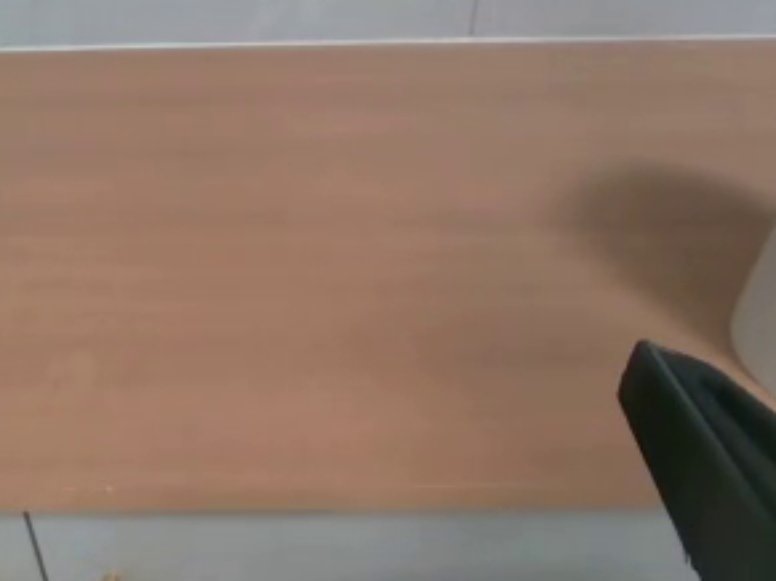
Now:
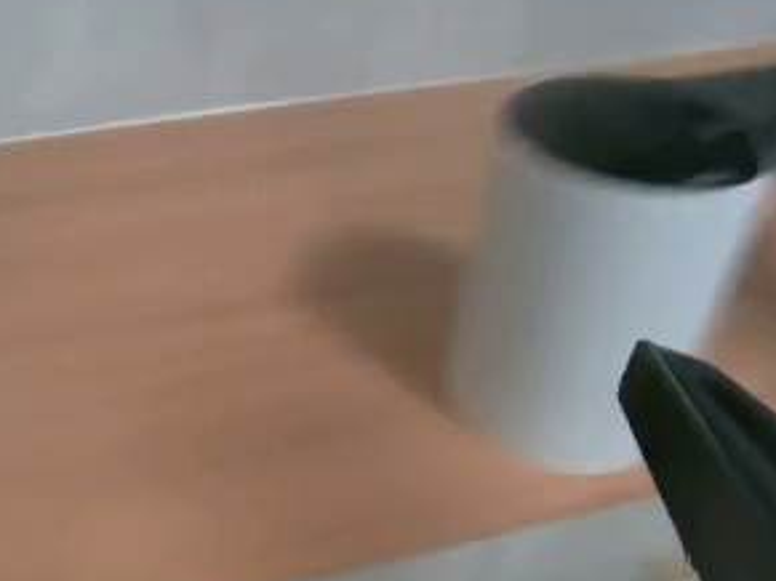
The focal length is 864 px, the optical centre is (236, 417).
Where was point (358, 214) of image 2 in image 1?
[641, 150]
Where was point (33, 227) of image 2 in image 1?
[278, 123]
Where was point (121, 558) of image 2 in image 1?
[319, 440]
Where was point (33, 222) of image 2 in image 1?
[279, 119]
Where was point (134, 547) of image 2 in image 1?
[335, 433]
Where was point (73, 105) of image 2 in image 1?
[339, 17]
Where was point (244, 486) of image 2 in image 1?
[469, 394]
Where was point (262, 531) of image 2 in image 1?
[484, 443]
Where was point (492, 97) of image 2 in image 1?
out of view
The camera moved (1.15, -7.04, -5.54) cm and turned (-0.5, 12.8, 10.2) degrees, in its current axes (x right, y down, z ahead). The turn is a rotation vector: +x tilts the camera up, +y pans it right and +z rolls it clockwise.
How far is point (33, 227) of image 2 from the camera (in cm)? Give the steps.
Match in image 1: (278, 123)
Lens distortion: small
Without the rotation = (278, 123) rotated by (0.5, -12.8, -10.2) degrees = (29, 123)
Parallax in y = 123 - 227 = -104 px
Pixels from centre = 123 - 417 = -294 px
Depth = (focal length × move down - pixels from centre × move ahead) / parallax = (864 × (-7.04) - (-294) × (-5.54)) / (-104) = (-6082.56 - 1628.76) / (-104) = -7711.32 / (-104) = 74.1 cm
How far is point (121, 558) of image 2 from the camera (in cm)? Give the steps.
Match in image 1: (319, 440)
Lens distortion: small
Without the rotation = (319, 440) rotated by (0.5, -12.8, -10.2) degrees = (128, 435)
Parallax in y = 435 - 558 = -123 px
Pixels from centre = 435 - 417 = 18 px
Depth = (focal length × move down - pixels from centre × move ahead) / parallax = (864 × (-7.04) - 18 × (-5.54)) / (-123) = (-6082.56 - (-99.72)) / (-123) = -5982.84 / (-123) = 48.6 cm
